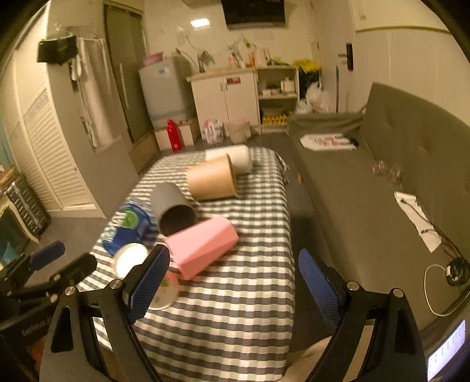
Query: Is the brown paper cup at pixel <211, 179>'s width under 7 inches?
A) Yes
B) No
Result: A
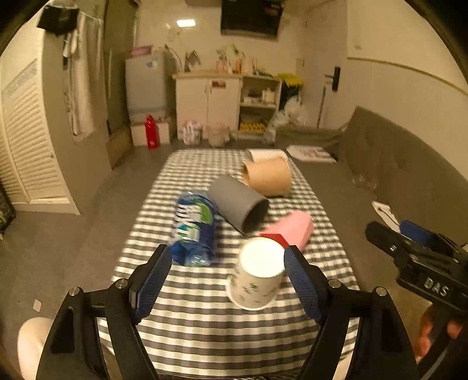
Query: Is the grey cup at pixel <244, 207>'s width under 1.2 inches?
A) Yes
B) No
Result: B
